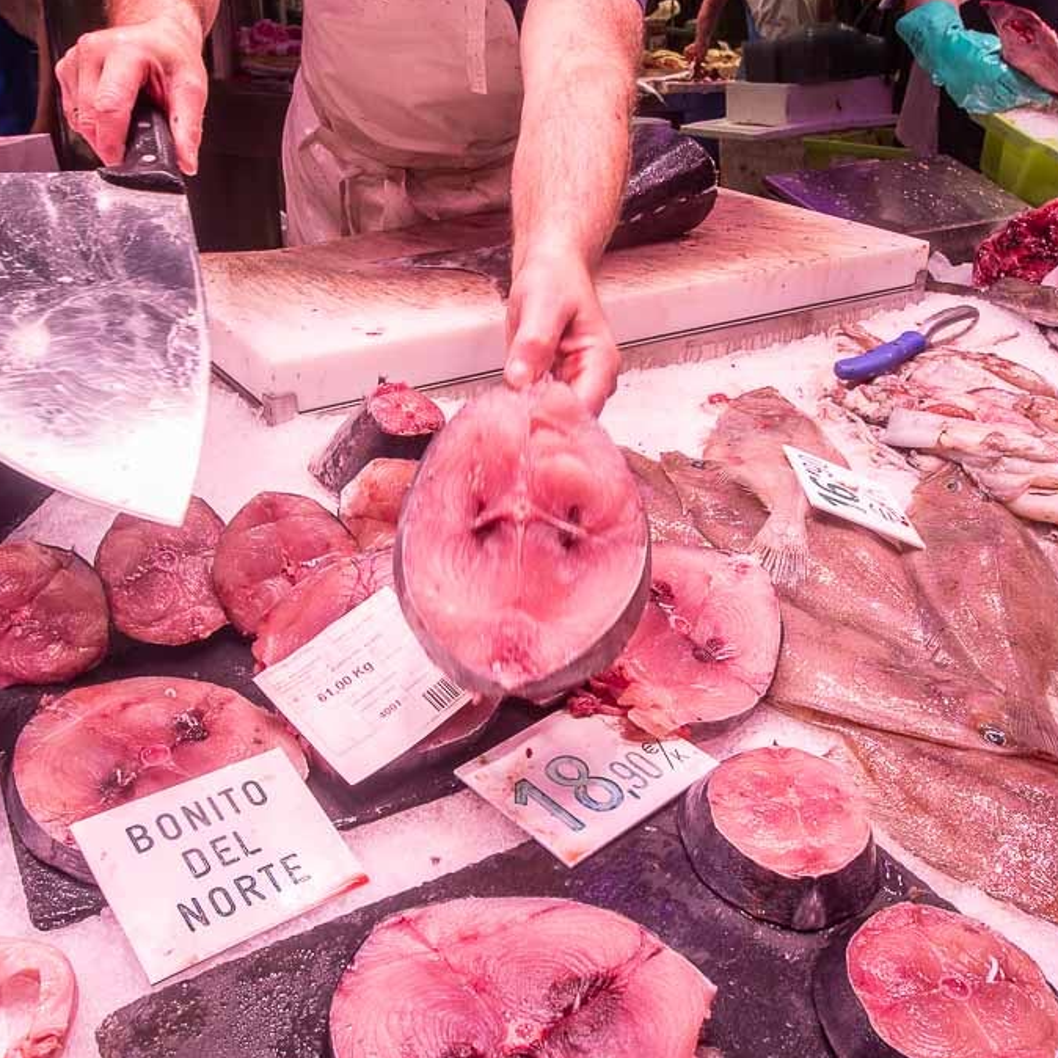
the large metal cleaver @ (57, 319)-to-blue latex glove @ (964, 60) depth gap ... 105.8 cm
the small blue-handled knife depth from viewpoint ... 140.3 cm
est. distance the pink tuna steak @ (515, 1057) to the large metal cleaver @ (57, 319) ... 52.0 cm
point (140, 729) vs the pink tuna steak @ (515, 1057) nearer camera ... the pink tuna steak @ (515, 1057)
